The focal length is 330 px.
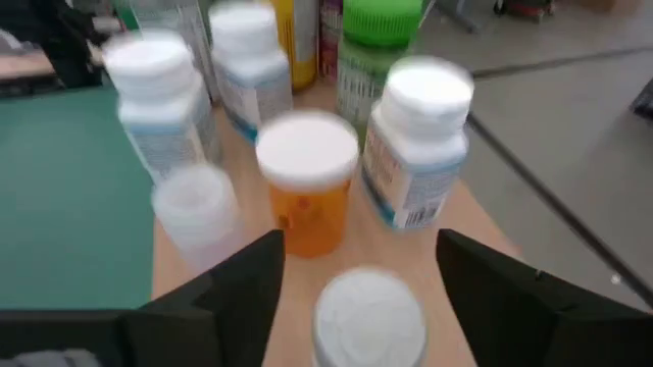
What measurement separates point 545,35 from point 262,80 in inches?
126.05

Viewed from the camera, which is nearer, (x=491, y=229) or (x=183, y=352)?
(x=183, y=352)

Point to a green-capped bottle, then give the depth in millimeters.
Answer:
(378, 46), 179 millimeters

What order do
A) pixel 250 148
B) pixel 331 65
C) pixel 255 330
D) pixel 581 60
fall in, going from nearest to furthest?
pixel 255 330, pixel 250 148, pixel 331 65, pixel 581 60

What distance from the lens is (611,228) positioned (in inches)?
54.54

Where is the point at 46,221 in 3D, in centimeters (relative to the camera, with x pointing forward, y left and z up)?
(36.5, 31.4, -4.2)

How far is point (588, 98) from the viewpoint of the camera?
204.5cm

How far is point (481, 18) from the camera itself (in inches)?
109.74

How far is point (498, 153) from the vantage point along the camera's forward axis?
1.686 metres

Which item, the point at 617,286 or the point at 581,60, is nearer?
the point at 617,286

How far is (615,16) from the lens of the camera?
2.850m

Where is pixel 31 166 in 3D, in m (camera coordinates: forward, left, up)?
(0.418, 0.379, 0.023)

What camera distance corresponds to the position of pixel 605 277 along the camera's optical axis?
4.049 feet

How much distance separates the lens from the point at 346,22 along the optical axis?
182 millimetres

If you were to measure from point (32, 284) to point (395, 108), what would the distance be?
0.384m

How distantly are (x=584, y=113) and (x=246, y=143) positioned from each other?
234.1cm

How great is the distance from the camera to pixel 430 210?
0.172 metres

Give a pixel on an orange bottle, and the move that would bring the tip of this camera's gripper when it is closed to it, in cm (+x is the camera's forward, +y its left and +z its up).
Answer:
(304,199), offset (2.9, 2.0, 1.2)

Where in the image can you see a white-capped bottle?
[368, 312]

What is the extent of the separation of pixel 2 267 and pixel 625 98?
2848mm
